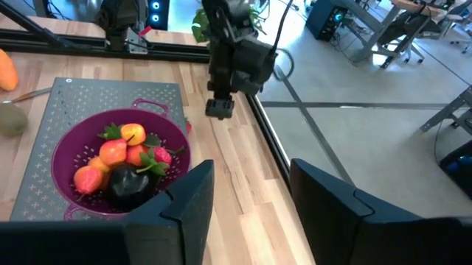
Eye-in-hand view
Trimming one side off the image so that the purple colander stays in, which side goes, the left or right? right
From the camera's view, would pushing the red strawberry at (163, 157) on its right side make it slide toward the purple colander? yes
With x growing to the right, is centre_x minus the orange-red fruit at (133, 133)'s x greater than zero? yes
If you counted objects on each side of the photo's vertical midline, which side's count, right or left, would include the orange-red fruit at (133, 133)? left
